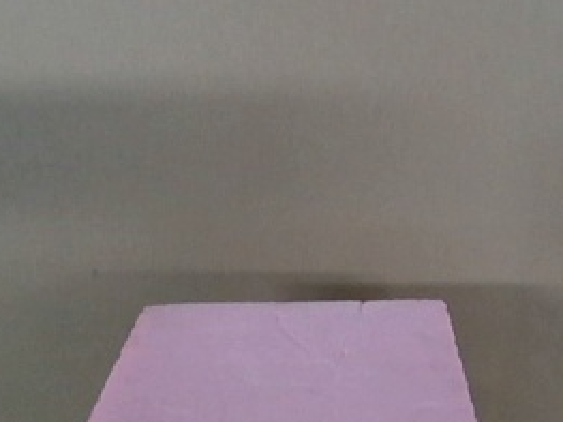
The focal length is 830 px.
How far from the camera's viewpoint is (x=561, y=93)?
0.188 meters

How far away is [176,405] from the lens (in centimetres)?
13.9

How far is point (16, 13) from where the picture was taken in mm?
209

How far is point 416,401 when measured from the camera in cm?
13.6

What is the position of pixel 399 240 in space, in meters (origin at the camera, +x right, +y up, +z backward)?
(0.030, -0.007, -0.205)

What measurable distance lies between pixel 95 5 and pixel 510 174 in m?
0.108

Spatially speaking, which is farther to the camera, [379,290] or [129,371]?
[379,290]

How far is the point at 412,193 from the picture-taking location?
0.201m

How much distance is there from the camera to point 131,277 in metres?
0.222

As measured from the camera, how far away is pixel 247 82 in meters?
0.202

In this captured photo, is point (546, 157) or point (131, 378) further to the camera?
point (546, 157)

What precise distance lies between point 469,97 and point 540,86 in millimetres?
16

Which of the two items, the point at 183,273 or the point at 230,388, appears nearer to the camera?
the point at 230,388

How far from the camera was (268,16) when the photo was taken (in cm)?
19.7

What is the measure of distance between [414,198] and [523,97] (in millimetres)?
36

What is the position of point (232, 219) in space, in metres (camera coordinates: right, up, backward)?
(-0.012, -0.002, -0.212)

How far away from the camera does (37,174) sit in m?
0.219

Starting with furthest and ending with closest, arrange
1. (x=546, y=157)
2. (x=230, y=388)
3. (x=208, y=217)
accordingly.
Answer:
(x=208, y=217) > (x=546, y=157) > (x=230, y=388)

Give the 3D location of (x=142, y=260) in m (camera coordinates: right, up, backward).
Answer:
(-0.036, -0.013, -0.220)

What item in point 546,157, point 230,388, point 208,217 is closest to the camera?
point 230,388

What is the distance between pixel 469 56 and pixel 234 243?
0.246 ft

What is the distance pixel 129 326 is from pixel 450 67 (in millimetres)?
108
